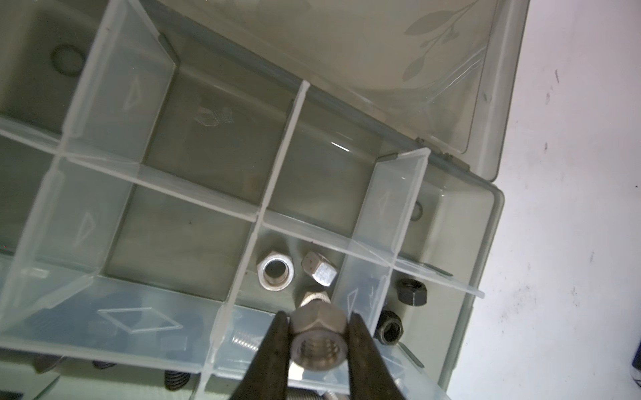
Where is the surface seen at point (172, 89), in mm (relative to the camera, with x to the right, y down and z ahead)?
(-88, -62, 133)

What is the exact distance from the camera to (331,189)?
0.164 meters

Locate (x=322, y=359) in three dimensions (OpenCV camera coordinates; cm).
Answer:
(0.1, 5.9, 8.8)

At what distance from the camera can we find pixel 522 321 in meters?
0.233

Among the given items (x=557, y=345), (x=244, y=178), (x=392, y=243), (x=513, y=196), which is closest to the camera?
(x=392, y=243)

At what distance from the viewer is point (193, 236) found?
0.461ft

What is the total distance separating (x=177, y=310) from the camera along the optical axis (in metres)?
0.122

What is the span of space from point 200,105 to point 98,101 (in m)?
0.055

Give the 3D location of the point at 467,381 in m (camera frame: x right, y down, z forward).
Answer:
(0.144, 0.166, 0.217)

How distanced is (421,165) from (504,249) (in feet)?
0.565

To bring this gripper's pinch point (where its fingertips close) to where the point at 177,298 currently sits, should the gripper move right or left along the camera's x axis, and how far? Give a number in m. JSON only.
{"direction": "left", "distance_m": 0.084}

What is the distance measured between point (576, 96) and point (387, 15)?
23.3cm

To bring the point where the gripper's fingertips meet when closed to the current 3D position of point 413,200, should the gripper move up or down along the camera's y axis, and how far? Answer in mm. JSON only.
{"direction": "up", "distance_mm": 51}

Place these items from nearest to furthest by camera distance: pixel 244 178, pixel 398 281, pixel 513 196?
1. pixel 244 178
2. pixel 398 281
3. pixel 513 196

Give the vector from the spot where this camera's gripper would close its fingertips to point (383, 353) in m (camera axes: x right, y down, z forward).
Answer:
(0.046, 0.053, 0.066)

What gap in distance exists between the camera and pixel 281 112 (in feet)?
0.488

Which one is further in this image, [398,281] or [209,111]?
[398,281]

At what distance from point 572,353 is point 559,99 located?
268mm

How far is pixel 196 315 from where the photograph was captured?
0.125m

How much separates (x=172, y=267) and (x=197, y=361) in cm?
6.3

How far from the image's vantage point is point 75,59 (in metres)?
0.121

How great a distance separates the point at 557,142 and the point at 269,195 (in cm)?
30.4

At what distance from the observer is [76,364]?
0.128 meters

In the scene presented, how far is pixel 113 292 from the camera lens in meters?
0.119

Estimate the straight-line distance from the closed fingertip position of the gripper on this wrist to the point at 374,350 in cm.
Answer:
2.9

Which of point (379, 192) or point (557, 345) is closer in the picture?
point (379, 192)

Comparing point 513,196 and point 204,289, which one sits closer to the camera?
point 204,289
